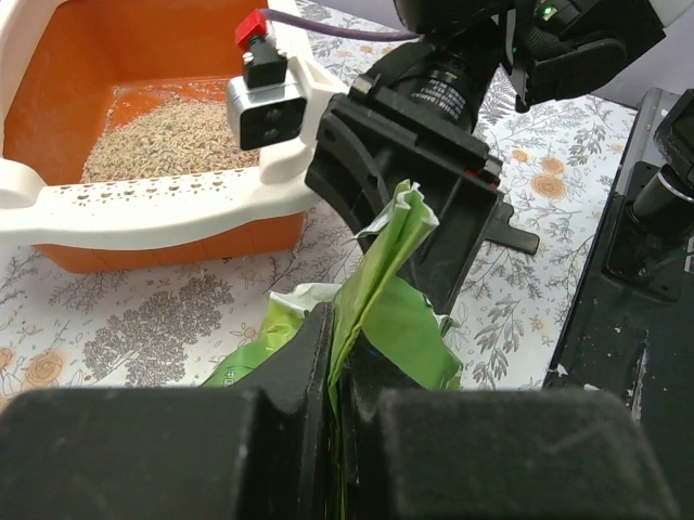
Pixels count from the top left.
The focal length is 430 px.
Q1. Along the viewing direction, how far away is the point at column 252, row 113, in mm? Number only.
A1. 234

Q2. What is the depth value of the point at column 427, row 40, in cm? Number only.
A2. 25.0

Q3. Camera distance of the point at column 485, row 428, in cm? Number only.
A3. 3.2

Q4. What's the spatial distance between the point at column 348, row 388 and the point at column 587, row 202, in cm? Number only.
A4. 49.9

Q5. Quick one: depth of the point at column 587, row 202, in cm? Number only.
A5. 48.0

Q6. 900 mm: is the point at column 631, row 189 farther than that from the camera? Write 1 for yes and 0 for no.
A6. 0

